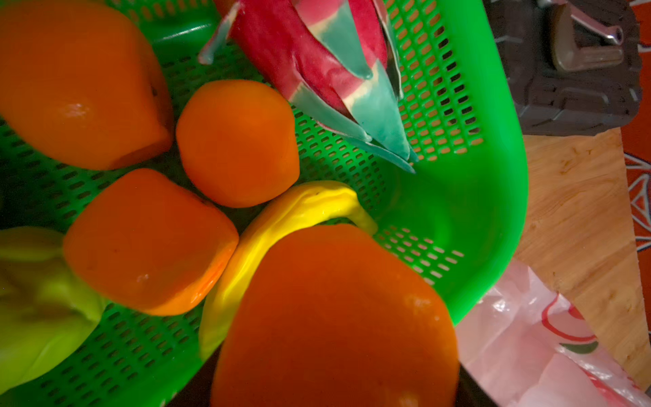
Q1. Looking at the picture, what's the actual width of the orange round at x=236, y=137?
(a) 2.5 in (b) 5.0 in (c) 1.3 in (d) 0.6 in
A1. (a)

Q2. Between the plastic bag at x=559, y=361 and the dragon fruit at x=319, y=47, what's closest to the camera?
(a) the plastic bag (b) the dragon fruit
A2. (b)

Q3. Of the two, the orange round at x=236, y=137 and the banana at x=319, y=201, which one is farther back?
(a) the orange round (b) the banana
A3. (b)

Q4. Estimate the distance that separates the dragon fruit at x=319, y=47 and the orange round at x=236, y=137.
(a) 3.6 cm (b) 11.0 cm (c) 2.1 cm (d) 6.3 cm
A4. (d)

